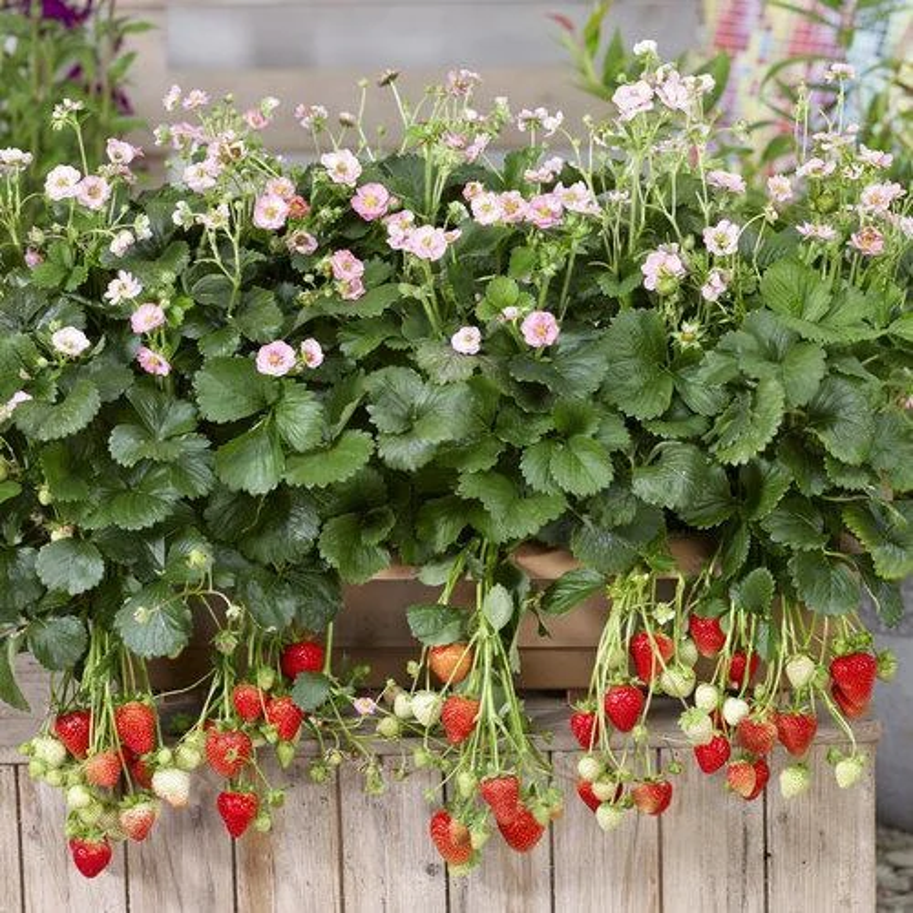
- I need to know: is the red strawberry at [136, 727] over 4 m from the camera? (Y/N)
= N
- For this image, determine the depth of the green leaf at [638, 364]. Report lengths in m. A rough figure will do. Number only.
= 1.6
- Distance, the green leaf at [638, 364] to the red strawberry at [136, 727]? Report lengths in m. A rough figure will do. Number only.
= 0.4
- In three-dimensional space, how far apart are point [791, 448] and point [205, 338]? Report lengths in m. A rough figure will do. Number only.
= 0.4
